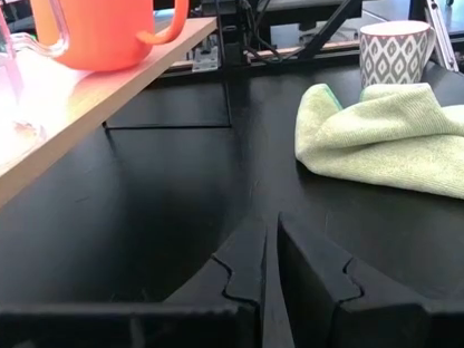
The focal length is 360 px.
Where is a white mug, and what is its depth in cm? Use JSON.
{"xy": [395, 49], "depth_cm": 44.2}
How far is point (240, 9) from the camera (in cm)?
65.9
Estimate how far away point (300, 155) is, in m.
0.385
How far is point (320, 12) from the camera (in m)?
1.022
